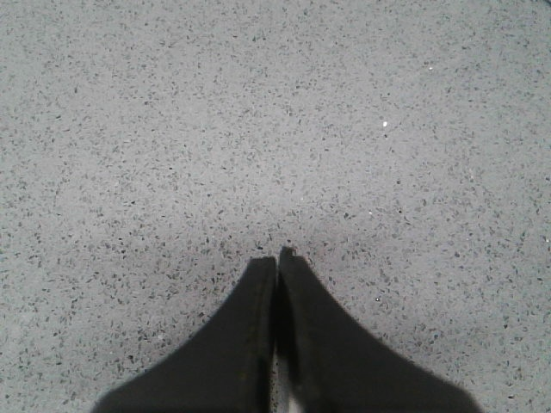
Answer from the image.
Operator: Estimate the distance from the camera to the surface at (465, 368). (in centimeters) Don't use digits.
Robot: twenty-three centimetres
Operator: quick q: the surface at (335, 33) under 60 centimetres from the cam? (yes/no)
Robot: yes
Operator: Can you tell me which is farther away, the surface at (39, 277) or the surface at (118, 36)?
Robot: the surface at (118, 36)
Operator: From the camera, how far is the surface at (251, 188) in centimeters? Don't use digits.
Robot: twenty-seven centimetres
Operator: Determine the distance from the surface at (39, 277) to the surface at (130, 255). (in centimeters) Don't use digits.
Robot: five centimetres
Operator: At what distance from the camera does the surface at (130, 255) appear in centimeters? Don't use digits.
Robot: twenty-five centimetres
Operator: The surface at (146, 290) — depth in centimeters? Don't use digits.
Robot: twenty-four centimetres
